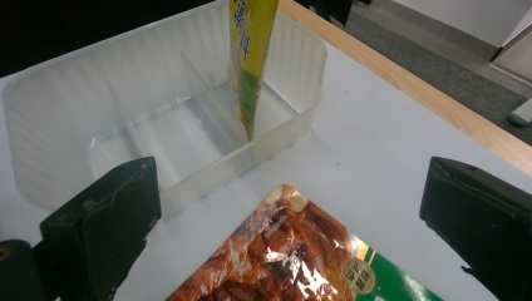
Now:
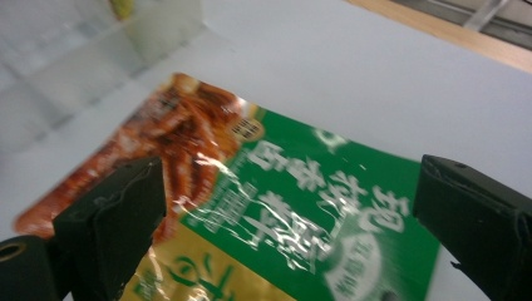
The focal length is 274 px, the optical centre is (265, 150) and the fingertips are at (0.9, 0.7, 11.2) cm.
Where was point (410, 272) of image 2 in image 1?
out of view
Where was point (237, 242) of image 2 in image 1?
out of view
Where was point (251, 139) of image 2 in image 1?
[364, 291]
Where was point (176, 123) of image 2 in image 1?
[286, 249]
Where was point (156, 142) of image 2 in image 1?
[267, 269]
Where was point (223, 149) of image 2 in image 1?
[338, 299]
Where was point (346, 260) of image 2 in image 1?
out of view
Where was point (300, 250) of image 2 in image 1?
out of view
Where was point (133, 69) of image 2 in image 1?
[243, 170]
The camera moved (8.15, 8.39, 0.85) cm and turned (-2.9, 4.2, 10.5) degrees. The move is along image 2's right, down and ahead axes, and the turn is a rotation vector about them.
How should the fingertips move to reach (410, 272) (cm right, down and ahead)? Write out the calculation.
Match in image 1: out of view, so can't triangulate
Estimated depth ≈ 14.1 cm
Right of the camera ≈ 7.6 cm
Down from the camera ≈ 6.4 cm
From the fingertips = (right, down, depth) - fingertips = (7.6, 6.4, 14.1) - (0.9, 0.7, 11.2) = (6.7, 5.7, 2.9) cm
Would closing now pinch that exact spot? no
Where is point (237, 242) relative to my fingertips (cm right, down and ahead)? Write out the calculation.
Match in image 1: out of view, so can't triangulate
Estimated depth ≈ 15.4 cm
Right of the camera = (x - centre x) * depth / focal length = (237 - 265) * 15.4 / 274 = -1.6 cm
Down from the camera = (y - centre y) * depth / focal length = (242 - 150) * 15.4 / 274 = 5.2 cm
From the fingertips = (right, down, depth) - fingertips = (-1.6, 5.2, 15.4) - (0.9, 0.7, 11.2) = (-2.5, 4.5, 4.2) cm
Would closing now pinch that exact spot? no
